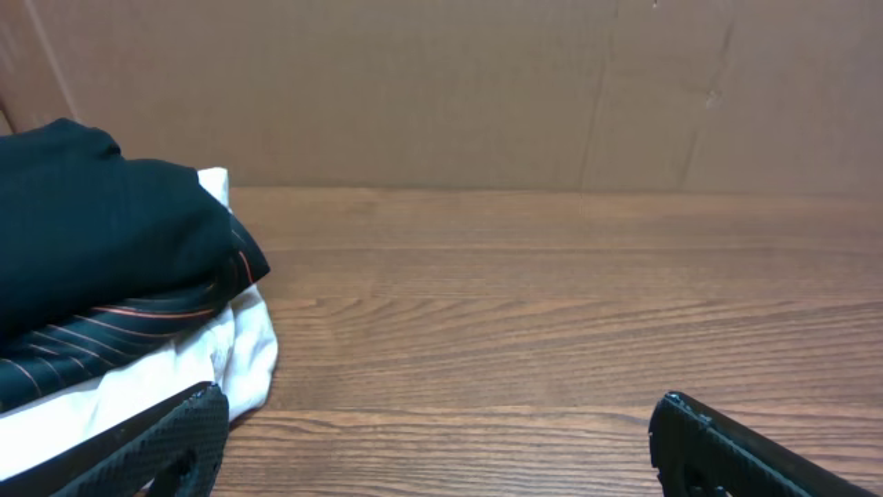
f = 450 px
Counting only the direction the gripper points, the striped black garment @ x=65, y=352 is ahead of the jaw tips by 103 millimeters.
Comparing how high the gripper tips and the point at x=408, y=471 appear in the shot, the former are higher.
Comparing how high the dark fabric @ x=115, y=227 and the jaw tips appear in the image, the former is higher.
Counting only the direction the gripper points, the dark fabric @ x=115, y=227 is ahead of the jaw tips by 150 millimeters.
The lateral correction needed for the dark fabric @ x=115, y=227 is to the left.
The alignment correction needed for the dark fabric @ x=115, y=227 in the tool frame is 177 millimeters to the left and 22 millimeters down.
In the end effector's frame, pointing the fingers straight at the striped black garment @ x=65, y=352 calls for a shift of 185 millimeters to the left and 69 millimeters down.
